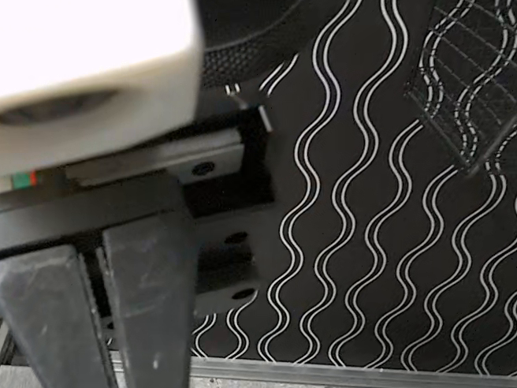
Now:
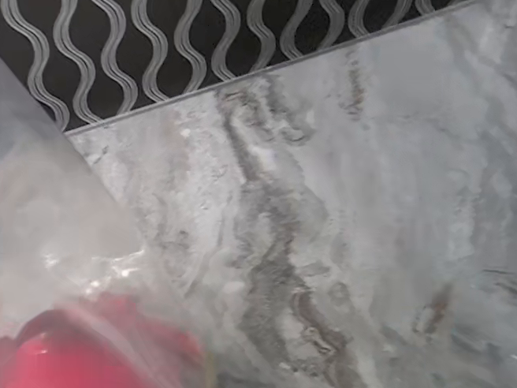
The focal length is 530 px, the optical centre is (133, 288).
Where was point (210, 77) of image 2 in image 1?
[321, 357]
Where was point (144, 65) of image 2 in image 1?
[264, 330]
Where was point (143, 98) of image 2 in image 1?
[253, 353]
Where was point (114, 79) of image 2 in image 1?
[232, 331]
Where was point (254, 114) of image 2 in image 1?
out of view
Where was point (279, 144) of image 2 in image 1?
out of view
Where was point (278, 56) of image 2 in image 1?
[394, 363]
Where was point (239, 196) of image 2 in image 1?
out of view
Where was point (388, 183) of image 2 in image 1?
out of view
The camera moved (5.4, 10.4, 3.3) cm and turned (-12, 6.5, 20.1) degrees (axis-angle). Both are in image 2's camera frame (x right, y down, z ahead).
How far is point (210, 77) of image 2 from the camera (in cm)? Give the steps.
Same point in image 1: (321, 357)
Lens distortion: small, but non-square pixels can throw off triangulation
Depth by eye ≈ 61.8 cm
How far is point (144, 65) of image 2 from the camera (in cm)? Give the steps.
Same point in image 1: (264, 330)
Lens distortion: small, but non-square pixels can throw off triangulation
Depth by eye ≈ 58.7 cm
